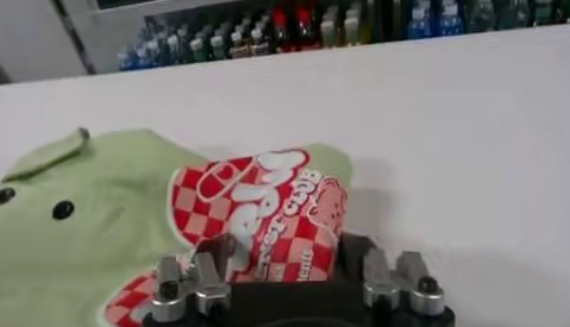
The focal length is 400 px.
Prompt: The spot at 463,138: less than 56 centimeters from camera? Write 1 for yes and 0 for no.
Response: 1

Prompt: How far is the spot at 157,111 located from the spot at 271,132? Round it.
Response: 15 centimeters

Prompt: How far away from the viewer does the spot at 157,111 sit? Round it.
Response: 42 centimeters

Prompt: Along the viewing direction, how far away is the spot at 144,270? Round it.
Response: 26 centimeters

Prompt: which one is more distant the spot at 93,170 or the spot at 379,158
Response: the spot at 93,170

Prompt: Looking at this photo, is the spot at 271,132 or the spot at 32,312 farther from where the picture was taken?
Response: the spot at 271,132

